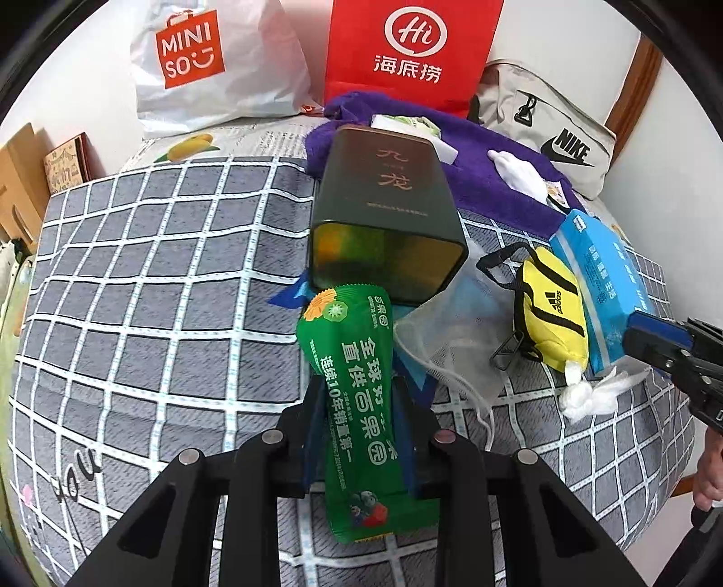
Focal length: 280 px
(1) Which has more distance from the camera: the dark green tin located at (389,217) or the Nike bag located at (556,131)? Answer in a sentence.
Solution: Between the Nike bag located at (556,131) and the dark green tin located at (389,217), the greater distance from the camera belongs to the Nike bag.
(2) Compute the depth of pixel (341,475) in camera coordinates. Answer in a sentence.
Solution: Looking through the camera, pixel (341,475) is about 10.4 cm away.
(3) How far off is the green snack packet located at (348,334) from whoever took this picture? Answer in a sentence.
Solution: The green snack packet located at (348,334) appears at a camera distance of 12.7 cm.
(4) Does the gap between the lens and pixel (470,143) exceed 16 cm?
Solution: Yep
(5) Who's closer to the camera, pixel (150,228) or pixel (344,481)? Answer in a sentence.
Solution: Measured from the camera, the closer of pixel (150,228) and pixel (344,481) is pixel (344,481).
